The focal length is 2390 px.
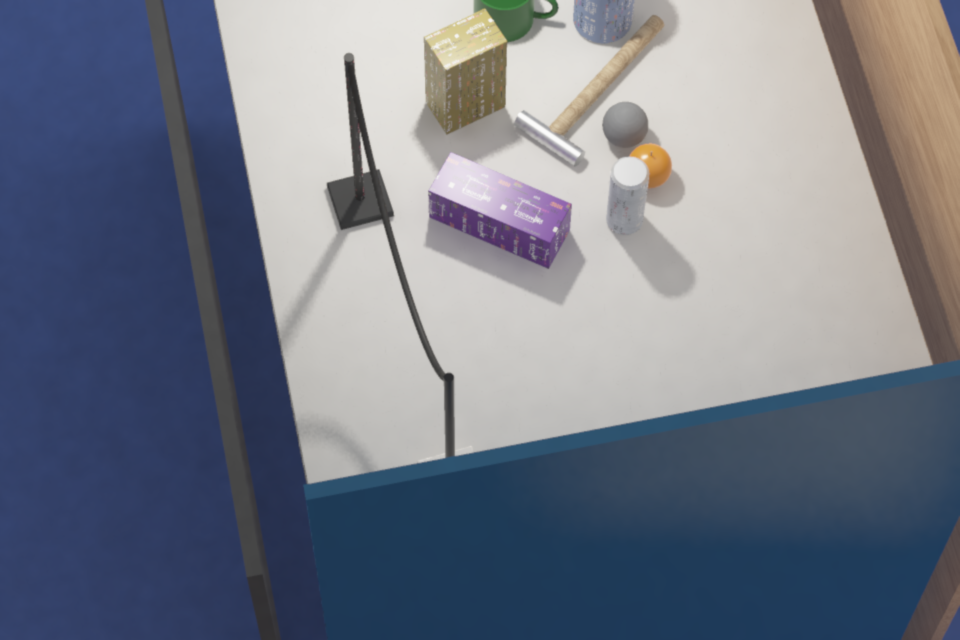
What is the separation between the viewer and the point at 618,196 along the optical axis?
3289 mm

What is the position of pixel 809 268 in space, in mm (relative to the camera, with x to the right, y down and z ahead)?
(464, -72, 3357)

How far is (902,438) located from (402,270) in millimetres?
683

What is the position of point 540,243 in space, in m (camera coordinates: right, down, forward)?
(0.084, -0.106, 3.301)

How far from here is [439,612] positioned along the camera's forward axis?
127.53 inches

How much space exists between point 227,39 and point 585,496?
3.212 ft

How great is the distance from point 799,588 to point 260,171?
0.986m

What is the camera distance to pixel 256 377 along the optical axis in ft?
13.942

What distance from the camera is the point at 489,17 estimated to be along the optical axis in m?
3.344

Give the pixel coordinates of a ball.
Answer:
(625, 124)

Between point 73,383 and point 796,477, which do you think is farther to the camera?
point 73,383

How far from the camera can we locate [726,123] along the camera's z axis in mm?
3466

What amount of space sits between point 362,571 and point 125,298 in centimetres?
141.1

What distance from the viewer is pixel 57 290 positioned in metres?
4.328

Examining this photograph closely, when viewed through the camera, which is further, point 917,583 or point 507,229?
point 917,583

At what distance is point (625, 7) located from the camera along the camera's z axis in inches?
136.15

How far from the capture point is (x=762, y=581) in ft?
11.164
